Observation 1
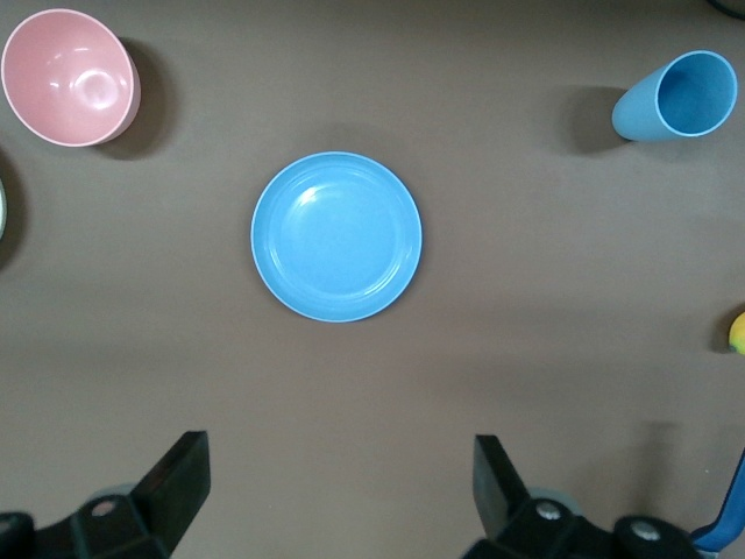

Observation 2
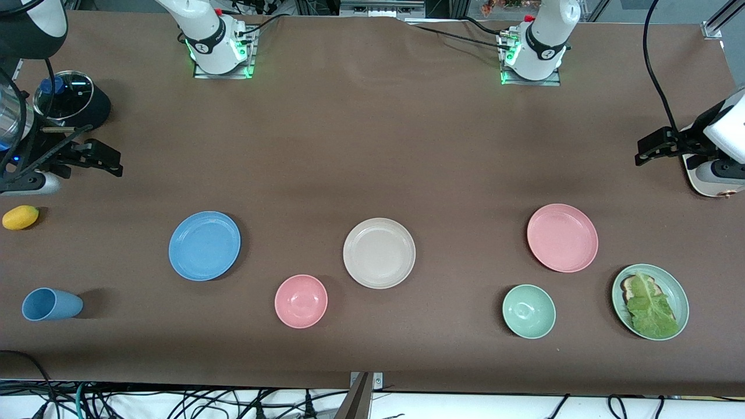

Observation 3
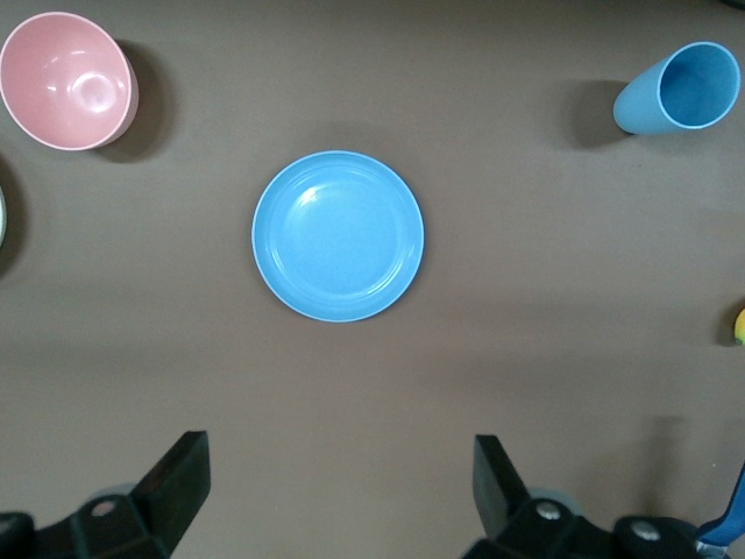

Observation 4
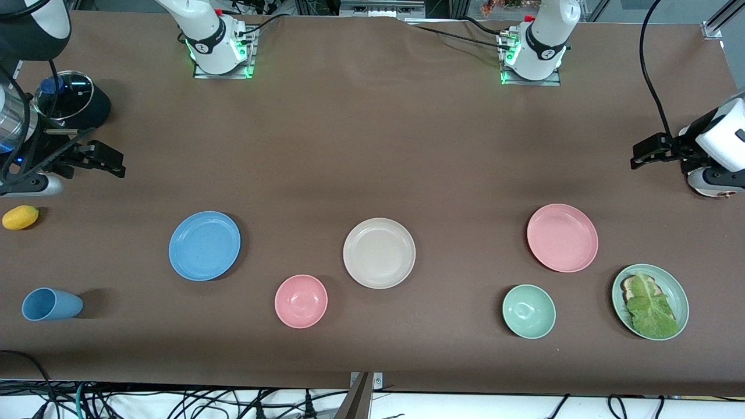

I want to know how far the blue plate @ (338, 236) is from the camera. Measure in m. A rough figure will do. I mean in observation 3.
0.54 meters, roughly.
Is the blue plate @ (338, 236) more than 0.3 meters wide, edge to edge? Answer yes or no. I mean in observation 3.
no
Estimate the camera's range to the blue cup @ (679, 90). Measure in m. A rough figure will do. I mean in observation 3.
It's 0.49 meters away.
